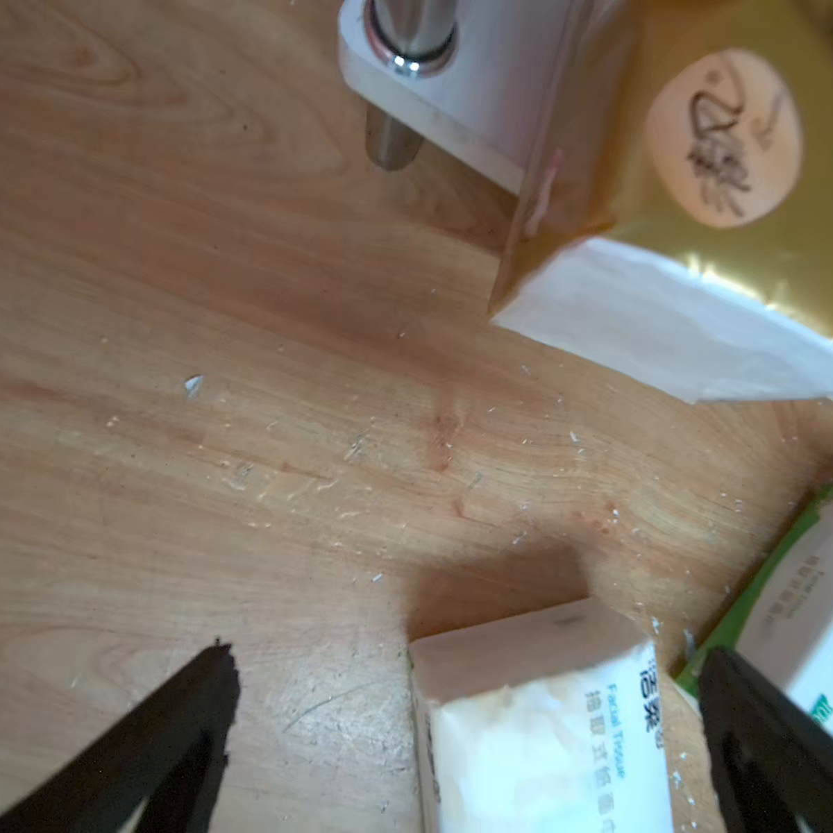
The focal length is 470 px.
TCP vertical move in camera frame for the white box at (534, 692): Down
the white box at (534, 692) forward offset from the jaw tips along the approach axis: 1.5 in
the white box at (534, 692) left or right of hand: Right
